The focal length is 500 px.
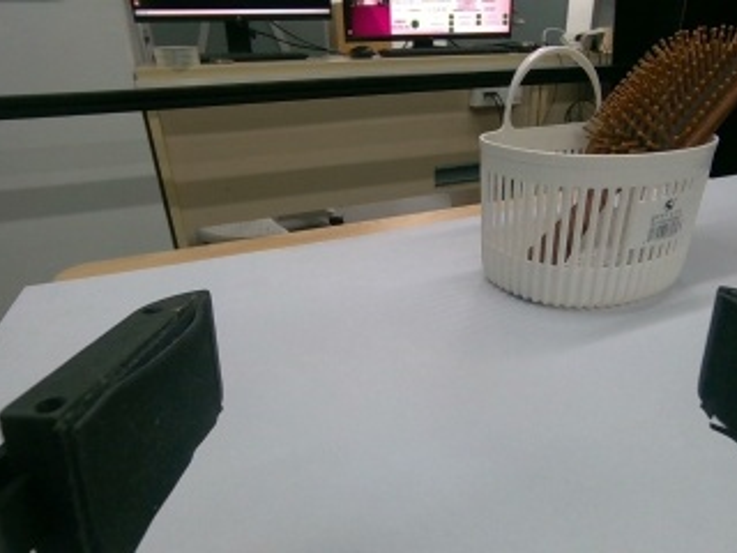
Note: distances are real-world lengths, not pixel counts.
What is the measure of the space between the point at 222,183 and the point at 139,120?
0.252 meters

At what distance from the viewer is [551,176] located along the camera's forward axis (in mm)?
286

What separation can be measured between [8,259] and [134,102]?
606mm

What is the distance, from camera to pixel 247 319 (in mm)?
337

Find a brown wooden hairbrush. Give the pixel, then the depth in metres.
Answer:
(669, 95), 0.332 metres

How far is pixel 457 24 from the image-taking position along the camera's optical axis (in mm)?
1699

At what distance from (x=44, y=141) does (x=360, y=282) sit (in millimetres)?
1180

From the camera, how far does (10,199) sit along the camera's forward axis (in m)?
1.245

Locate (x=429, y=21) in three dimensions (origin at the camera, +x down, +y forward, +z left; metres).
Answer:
(-0.870, 1.685, -0.210)

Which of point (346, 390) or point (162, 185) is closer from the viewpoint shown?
point (346, 390)

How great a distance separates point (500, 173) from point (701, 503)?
0.672ft

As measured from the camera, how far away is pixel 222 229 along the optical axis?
147.4cm

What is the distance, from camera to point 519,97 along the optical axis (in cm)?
154.3

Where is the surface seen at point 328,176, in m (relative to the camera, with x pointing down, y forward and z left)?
(-0.301, 1.509, 0.118)

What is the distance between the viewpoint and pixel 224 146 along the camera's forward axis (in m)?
1.375

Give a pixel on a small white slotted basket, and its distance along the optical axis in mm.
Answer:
(588,224), 289 mm

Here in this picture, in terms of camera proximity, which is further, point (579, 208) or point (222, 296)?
point (222, 296)

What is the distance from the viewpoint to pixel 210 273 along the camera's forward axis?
0.411 m

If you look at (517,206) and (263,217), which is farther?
(263,217)
